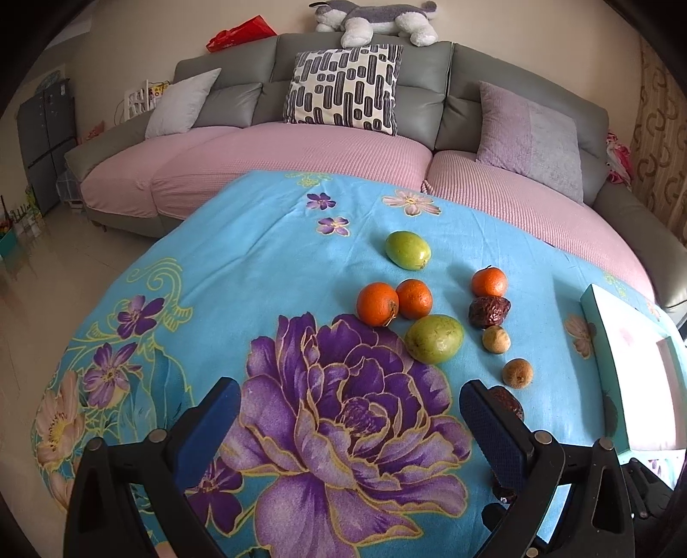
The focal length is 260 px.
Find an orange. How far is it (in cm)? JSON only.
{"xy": [413, 293], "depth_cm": 20.8}
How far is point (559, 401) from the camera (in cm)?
16.7
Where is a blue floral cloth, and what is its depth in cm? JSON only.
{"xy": [349, 452], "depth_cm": 14.5}
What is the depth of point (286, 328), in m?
0.200
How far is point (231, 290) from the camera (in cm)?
21.9
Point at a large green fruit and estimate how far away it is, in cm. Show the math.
Pixel: (435, 338)
Edges: (434, 314), (434, 364)
Size in the image = 364 − 314 = 50 px
Physical size ≈ 3.6 cm
Depth = focal length × physical size / size in the image = 260 × 3.6 / 50 = 18.7 cm
